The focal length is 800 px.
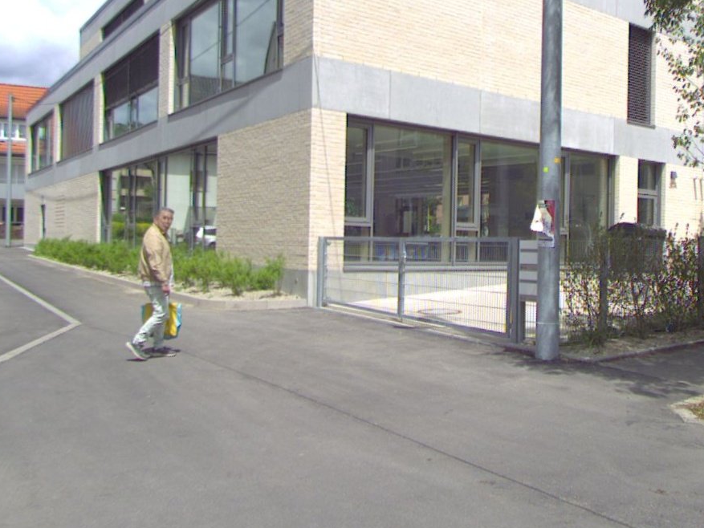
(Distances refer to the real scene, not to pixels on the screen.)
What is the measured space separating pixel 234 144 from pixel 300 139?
3.37 m

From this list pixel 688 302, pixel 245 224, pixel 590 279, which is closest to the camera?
pixel 590 279

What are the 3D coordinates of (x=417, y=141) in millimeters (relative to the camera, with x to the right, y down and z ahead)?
(1557, -2764, 18522)

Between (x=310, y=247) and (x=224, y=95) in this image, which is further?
(x=224, y=95)

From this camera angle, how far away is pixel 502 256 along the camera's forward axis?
1046cm

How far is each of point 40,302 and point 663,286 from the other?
37.8 ft

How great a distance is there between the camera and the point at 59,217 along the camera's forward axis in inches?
1433

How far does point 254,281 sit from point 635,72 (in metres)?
12.8

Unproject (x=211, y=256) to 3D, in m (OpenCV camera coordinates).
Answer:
(-2.92, -0.16, 16.74)

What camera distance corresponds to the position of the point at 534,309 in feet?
32.9

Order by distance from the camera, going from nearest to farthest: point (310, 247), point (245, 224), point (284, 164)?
1. point (310, 247)
2. point (284, 164)
3. point (245, 224)

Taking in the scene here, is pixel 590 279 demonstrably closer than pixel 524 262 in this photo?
Yes

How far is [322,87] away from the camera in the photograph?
14.9 meters

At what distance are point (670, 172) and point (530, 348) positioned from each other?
592 inches

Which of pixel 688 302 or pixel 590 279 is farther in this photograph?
pixel 688 302

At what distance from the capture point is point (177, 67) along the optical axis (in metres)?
22.5

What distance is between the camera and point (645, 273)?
33.0ft

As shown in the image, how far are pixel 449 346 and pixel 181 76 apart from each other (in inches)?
591

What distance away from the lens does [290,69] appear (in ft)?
51.4

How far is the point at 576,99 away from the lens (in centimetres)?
1971

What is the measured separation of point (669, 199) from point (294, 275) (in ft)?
41.3

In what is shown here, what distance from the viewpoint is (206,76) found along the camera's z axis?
23476mm

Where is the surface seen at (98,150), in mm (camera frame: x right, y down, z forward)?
(-9434, -4080, 29886)
